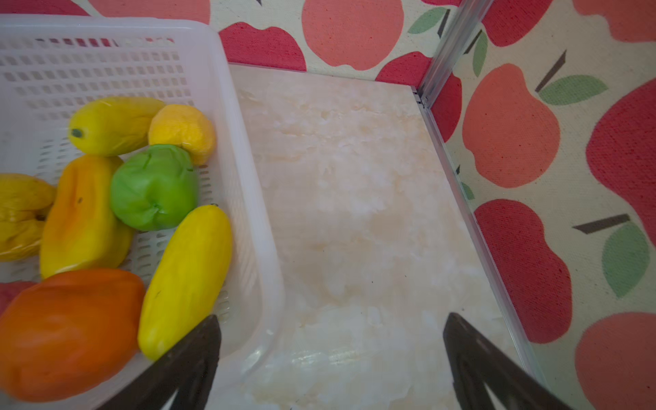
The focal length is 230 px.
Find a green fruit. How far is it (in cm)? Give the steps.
Pixel: (153, 200)
Endpoints: (154, 145), (154, 230)
Span in the image = 230 - 145 = 85 px
Physical span ≈ 7.8 cm
Distance = focal length · physical span / span in the image = 230 · 7.8 / 85 = 21.1 cm
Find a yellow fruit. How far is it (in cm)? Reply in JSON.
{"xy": [181, 127], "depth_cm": 24.8}
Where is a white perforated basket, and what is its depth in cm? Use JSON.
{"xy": [69, 60], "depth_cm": 24.6}
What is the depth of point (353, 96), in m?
0.43
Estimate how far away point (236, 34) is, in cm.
41.7
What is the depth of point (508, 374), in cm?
6.3
